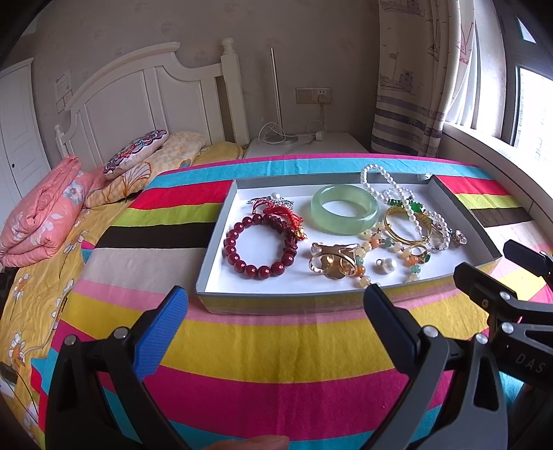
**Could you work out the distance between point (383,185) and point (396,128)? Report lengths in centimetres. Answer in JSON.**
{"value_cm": 60.8}

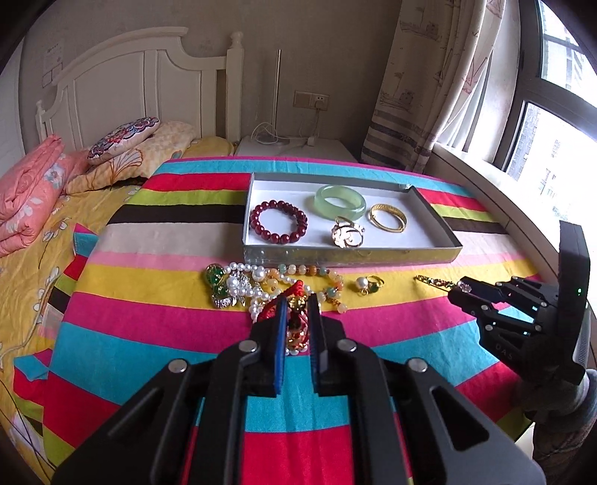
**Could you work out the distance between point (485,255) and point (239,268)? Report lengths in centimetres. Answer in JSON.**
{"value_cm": 40.1}

